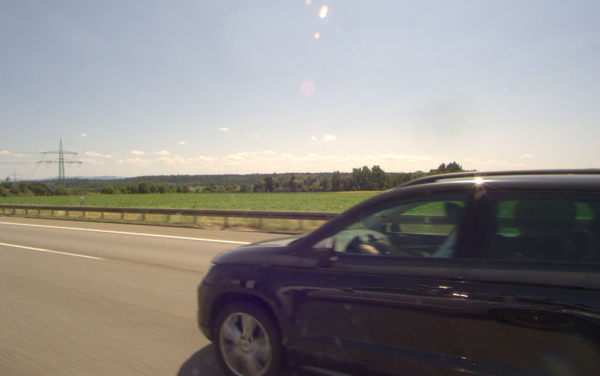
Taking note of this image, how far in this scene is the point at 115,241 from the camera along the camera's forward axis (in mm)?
11388

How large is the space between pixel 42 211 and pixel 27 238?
16606 millimetres

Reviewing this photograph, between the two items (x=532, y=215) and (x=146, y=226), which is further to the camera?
(x=146, y=226)

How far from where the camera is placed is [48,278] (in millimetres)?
6209

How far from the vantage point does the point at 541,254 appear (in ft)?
10.3

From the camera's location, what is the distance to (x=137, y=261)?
7.87 meters

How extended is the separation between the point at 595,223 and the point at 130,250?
9989 mm

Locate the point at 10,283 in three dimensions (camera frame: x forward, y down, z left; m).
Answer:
(5.86, 1.57, 4.96)

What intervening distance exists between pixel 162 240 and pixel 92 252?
98.4 inches

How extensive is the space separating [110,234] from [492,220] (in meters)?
14.4

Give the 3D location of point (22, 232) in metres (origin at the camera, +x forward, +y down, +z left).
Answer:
(13.98, 1.73, 11.31)

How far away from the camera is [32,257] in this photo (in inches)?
328

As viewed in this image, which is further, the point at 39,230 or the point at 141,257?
the point at 39,230

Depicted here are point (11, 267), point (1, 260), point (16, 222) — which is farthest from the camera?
point (16, 222)

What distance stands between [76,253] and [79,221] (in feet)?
41.0

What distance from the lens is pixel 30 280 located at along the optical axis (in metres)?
6.08

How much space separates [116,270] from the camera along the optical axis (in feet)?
22.8

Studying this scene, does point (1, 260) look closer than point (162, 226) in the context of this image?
Yes

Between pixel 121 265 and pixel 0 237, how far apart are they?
8276mm

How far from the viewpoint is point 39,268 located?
702 centimetres

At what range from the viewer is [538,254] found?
10.3ft

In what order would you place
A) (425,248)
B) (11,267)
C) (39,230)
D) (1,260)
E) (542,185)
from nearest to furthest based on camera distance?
(542,185), (425,248), (11,267), (1,260), (39,230)

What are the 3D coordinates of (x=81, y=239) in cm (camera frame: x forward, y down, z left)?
(1181, 169, 746)
